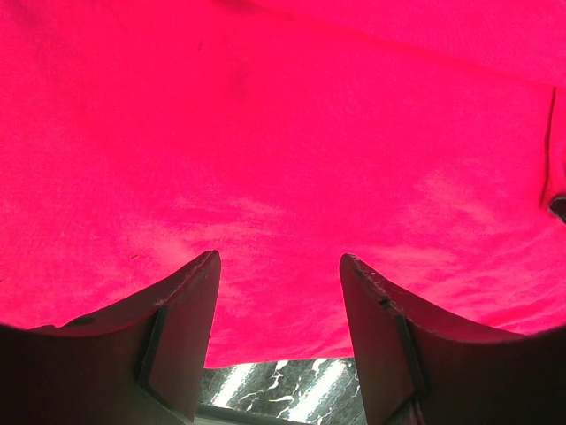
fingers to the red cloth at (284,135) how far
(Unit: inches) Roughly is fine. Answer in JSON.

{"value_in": 3}

